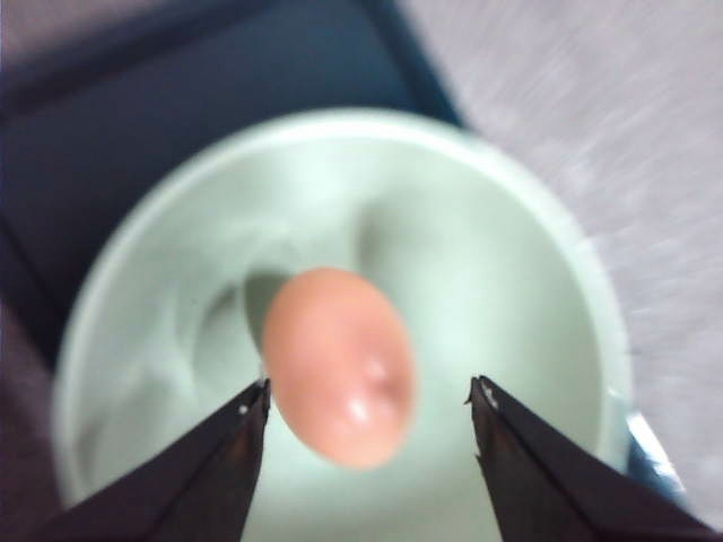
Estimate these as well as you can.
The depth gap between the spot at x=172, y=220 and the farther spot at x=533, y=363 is 1.3 in.
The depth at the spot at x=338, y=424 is 5.3 in.
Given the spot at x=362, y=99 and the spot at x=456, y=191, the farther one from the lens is the spot at x=362, y=99.
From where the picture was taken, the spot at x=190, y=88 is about 7.0 in away.
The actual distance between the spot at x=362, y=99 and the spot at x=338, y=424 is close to 4.7 in.
